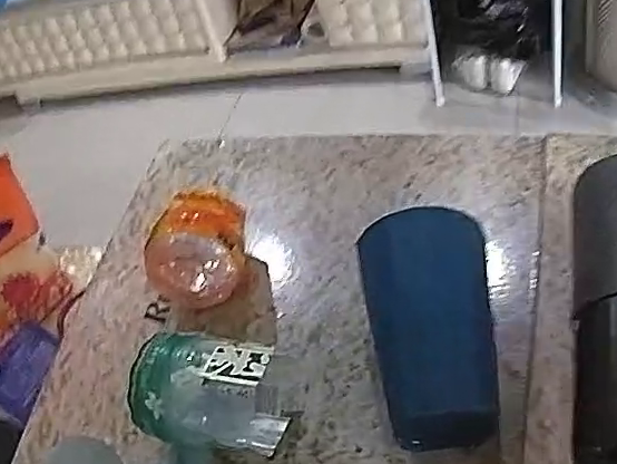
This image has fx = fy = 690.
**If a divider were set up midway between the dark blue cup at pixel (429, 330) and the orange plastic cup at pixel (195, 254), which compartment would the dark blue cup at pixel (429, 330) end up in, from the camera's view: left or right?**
right

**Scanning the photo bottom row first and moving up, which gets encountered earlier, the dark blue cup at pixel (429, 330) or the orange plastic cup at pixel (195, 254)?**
the dark blue cup

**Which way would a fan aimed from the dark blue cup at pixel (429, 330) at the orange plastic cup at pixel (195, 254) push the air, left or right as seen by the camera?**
left

